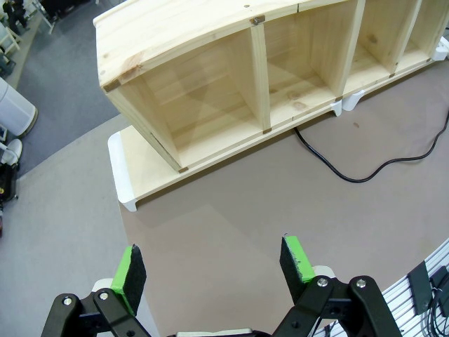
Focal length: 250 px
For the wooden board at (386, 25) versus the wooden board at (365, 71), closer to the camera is the wooden board at (386, 25).
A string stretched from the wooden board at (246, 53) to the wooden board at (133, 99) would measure 18 cm.
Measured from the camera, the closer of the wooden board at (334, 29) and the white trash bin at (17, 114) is the wooden board.
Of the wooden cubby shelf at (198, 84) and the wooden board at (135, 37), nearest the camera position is the wooden board.
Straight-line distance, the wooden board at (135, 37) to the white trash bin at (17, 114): 195 cm.
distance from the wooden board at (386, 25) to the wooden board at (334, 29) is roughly 20 cm
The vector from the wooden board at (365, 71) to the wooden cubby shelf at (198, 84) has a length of 41 cm.
